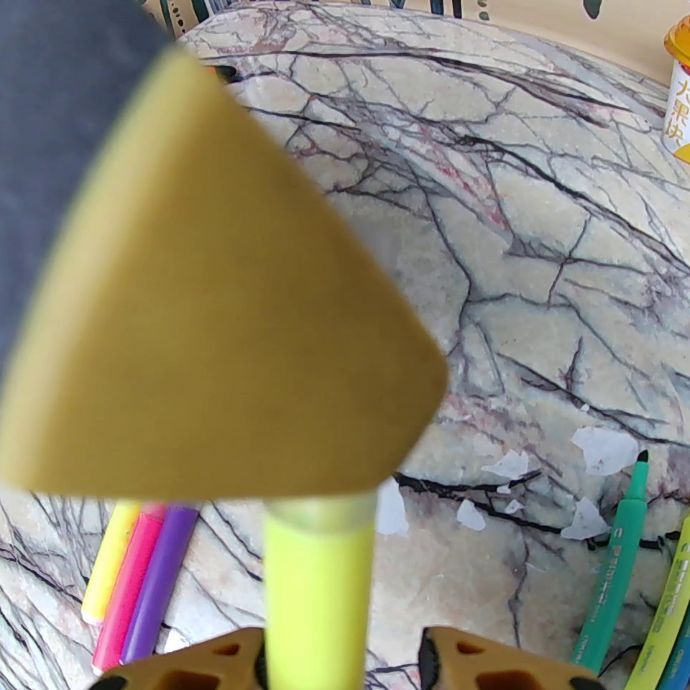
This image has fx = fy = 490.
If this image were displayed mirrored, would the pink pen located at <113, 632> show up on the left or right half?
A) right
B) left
A
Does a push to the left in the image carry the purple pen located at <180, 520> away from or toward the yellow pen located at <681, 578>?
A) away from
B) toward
A
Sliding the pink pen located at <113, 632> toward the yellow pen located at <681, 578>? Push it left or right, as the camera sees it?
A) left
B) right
B
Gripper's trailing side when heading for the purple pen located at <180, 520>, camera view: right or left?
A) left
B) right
B
